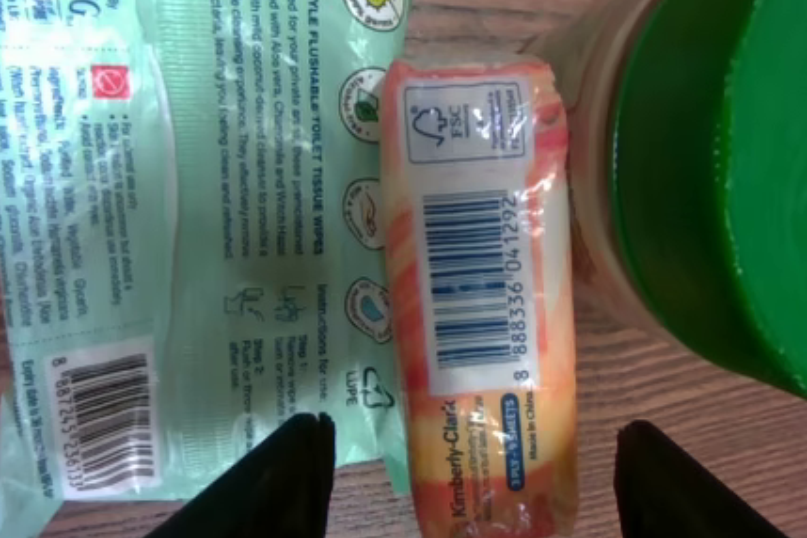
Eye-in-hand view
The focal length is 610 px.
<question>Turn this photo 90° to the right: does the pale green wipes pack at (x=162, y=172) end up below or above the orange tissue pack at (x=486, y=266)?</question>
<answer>above</answer>
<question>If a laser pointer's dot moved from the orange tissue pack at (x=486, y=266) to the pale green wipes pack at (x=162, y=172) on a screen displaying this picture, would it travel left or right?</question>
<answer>left</answer>
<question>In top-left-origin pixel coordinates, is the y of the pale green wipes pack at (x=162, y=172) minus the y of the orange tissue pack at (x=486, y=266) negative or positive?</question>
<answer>negative</answer>
